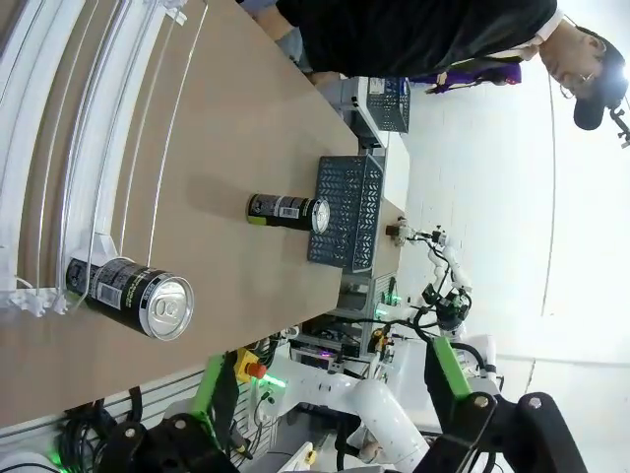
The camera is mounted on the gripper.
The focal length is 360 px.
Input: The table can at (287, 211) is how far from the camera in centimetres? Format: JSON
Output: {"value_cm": 59.8}
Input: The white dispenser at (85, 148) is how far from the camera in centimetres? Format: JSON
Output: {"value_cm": 30.8}
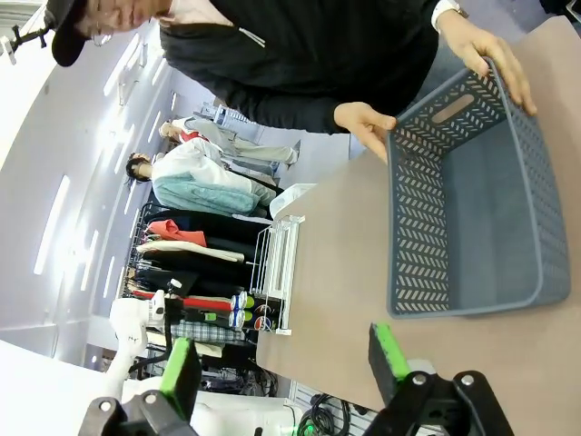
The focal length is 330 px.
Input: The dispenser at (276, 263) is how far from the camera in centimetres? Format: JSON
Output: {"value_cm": 122.0}
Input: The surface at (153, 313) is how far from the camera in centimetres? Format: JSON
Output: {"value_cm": 92.7}
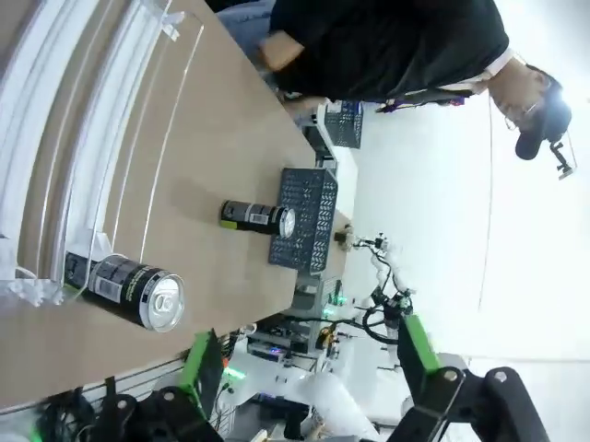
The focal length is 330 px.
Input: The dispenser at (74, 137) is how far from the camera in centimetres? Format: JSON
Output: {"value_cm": 29.8}
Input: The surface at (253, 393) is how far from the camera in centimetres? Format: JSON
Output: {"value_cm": 98.5}
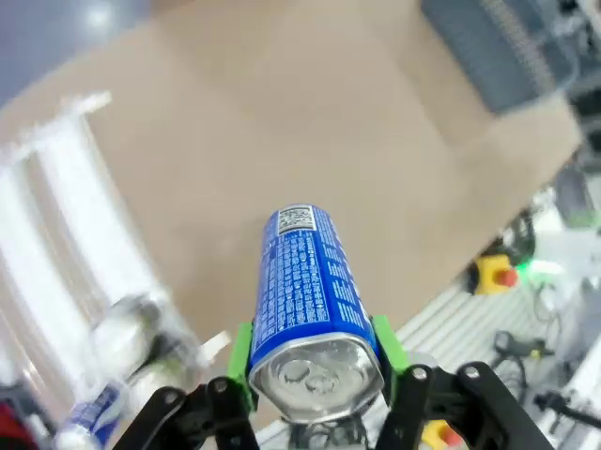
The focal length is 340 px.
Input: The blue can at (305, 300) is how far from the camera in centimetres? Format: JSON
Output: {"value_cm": 12.3}
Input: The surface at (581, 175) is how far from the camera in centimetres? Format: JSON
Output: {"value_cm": 187.2}
